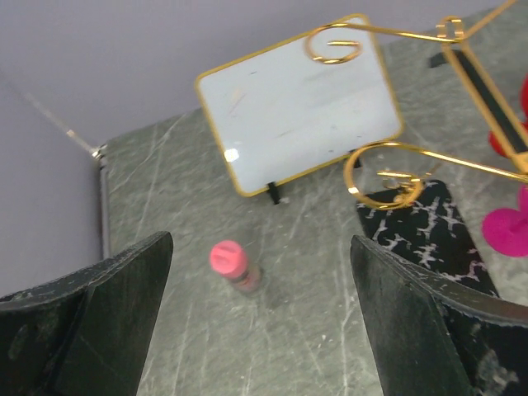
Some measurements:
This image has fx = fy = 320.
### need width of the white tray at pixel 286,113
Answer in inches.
approximately 8 in

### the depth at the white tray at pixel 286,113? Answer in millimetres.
approximately 525 mm

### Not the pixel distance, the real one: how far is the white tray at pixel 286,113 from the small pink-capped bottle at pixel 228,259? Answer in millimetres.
approximately 266 mm

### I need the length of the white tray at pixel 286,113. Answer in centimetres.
approximately 30 cm

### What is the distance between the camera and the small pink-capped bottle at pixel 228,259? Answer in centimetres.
approximately 38 cm

